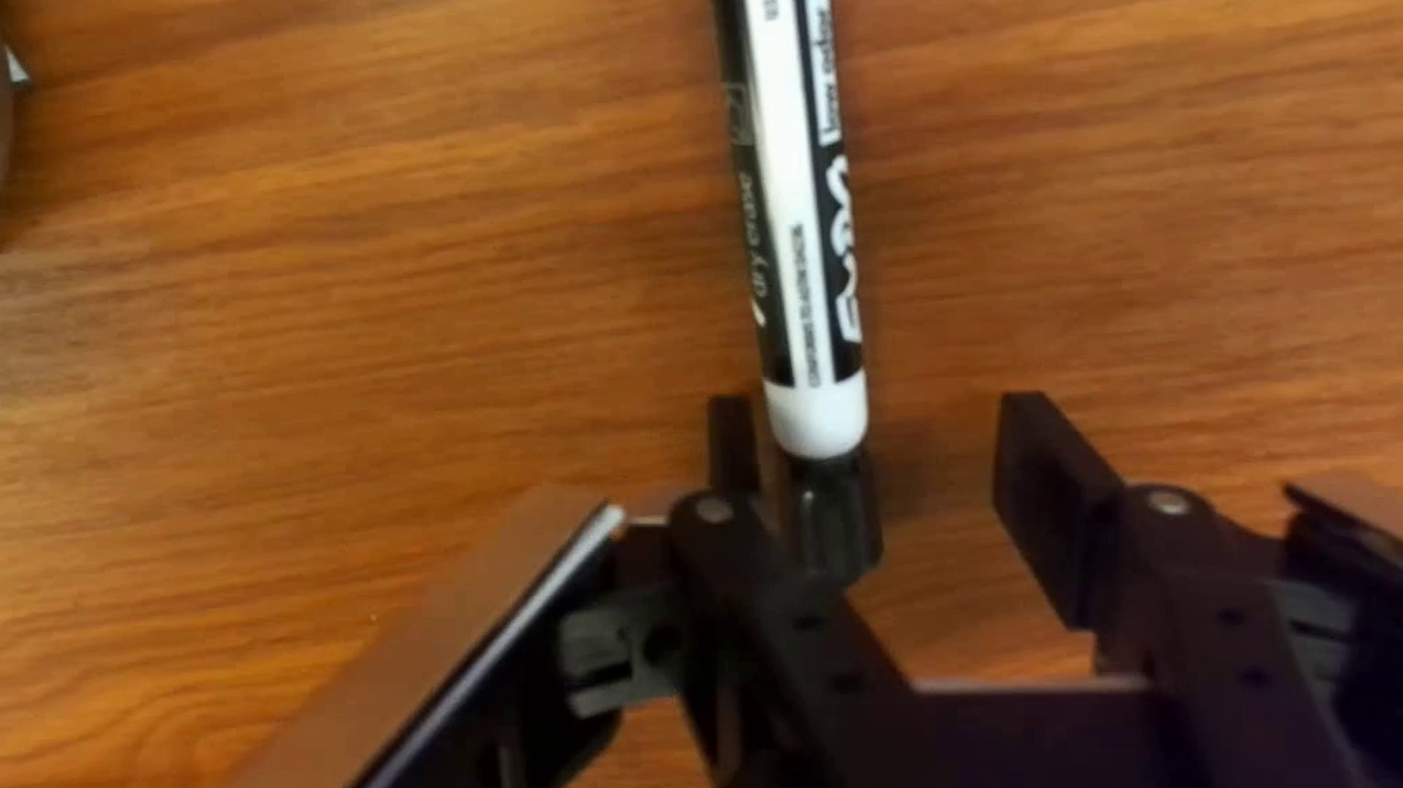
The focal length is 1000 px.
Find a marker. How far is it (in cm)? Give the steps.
Pixel: (794, 182)
Edge pixels: (744, 226), (852, 216)
Size in pixels = √((852 - 744)² + (226 - 216)²) = 108 px
Physical size ≈ 1.9 cm
Distance from the camera = focal length · physical size / size in pixels = 1000 · 1.9 / 108 = 17.6 cm
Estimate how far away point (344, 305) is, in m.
0.184
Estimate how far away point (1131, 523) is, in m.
0.125
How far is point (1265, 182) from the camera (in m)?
0.171
